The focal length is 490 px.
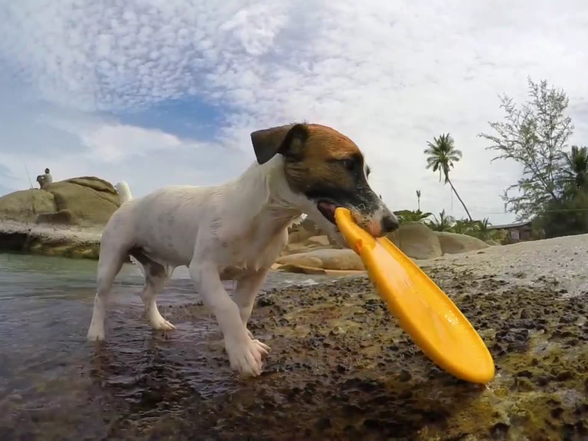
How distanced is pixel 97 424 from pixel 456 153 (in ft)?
183

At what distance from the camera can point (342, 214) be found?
9.47ft

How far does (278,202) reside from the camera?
330 cm

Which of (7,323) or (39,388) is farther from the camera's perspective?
(7,323)

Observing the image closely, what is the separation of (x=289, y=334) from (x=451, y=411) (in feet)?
7.18

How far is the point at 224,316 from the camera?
3.11 m

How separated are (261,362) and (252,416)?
662 mm

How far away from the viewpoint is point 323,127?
10.8 ft

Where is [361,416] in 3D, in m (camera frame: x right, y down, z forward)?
(0.32, 0.93, 2.35)

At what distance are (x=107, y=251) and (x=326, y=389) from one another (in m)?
2.69

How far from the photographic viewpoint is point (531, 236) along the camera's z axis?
3756cm

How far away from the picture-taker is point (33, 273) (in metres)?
10.3

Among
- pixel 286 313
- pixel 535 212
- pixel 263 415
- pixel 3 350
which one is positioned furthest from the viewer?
pixel 535 212

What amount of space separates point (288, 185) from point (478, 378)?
1.60 m

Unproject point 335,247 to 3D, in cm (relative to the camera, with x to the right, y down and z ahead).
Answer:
(176, 116, 2091)

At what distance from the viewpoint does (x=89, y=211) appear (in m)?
20.3

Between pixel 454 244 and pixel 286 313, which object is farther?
pixel 454 244

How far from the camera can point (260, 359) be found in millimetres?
3090

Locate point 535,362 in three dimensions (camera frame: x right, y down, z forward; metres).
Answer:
(1.25, 0.74, 2.62)

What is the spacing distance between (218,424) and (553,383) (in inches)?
63.0

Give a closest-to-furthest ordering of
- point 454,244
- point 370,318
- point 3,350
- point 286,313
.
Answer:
point 3,350 < point 370,318 < point 286,313 < point 454,244

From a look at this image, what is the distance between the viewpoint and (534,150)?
127ft
